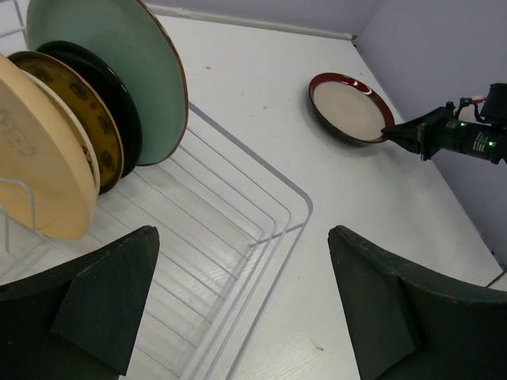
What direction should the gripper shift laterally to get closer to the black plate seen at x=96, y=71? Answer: Left.
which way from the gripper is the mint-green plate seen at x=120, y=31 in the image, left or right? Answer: Left.
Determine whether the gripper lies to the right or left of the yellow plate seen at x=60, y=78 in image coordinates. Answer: Right.
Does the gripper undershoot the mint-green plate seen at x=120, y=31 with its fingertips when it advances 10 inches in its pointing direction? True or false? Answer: False.
